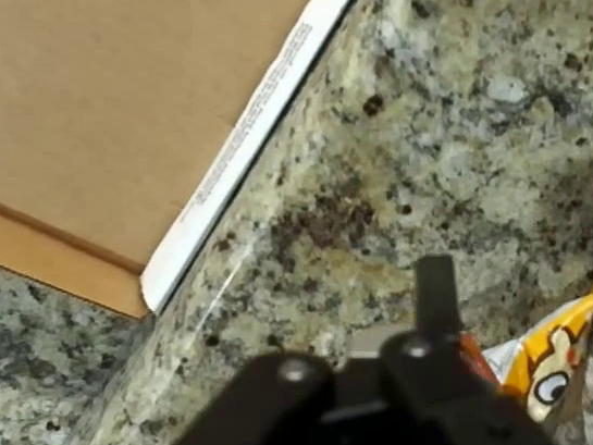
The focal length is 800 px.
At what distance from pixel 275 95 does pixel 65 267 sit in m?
0.117

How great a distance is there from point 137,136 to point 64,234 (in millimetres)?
53

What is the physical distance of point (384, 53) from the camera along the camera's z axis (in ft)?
0.881

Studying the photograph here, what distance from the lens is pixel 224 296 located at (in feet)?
0.937

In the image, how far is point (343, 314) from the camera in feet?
0.967

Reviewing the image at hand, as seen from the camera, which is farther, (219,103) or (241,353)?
(219,103)

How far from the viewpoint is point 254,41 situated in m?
0.366

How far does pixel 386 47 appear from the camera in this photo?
268 millimetres

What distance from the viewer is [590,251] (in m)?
0.308

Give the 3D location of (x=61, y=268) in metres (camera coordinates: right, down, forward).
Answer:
(-0.099, 0.020, 0.366)

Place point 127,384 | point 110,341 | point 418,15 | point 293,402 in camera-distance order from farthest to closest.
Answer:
point 110,341, point 127,384, point 418,15, point 293,402

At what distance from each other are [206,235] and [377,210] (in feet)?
0.319

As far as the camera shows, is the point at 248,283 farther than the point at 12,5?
No

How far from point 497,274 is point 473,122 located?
0.062 meters

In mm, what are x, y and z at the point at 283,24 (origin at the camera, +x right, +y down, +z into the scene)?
(-5, -89, 366)

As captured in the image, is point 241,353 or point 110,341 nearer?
point 241,353

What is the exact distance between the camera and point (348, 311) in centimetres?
29.4

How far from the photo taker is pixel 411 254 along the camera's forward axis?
0.293 meters

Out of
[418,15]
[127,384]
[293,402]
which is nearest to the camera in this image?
[293,402]

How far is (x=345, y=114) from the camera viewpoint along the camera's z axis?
27.2cm

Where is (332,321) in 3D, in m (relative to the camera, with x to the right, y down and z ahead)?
(0.014, 0.036, 0.295)

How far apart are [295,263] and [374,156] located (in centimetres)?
4.7

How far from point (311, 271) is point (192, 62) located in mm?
125
